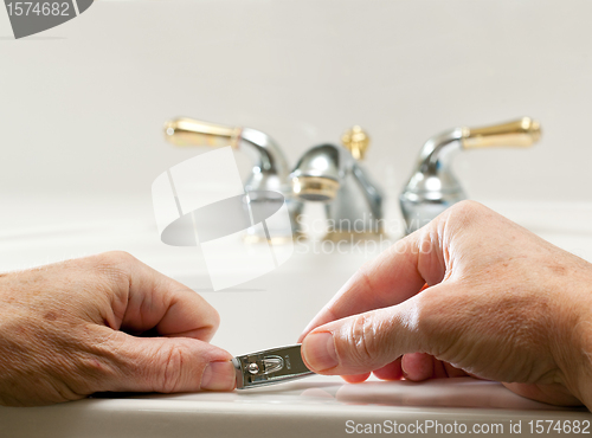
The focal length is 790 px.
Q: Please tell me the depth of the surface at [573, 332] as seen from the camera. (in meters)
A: 0.337
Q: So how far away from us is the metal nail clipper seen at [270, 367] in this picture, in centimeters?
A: 38.1
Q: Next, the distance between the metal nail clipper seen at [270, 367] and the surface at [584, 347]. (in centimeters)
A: 14.4
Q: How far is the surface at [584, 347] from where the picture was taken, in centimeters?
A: 33.4
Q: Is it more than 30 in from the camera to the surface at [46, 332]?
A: no
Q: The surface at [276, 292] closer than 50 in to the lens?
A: yes
